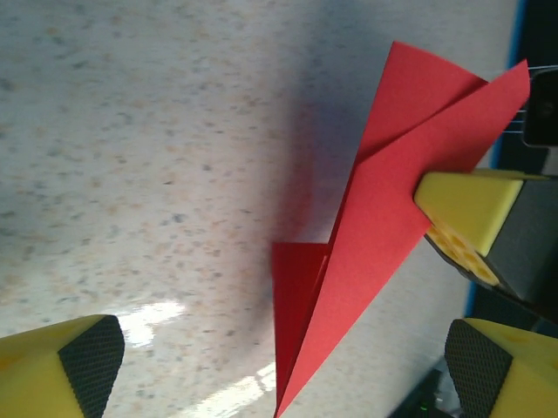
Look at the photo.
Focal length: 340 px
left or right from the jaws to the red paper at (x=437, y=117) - Right
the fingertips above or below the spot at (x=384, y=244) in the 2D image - Below
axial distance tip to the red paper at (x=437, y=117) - 8.6 cm
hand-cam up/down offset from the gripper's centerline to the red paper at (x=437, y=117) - 4.1 cm up
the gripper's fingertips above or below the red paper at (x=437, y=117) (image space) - Below
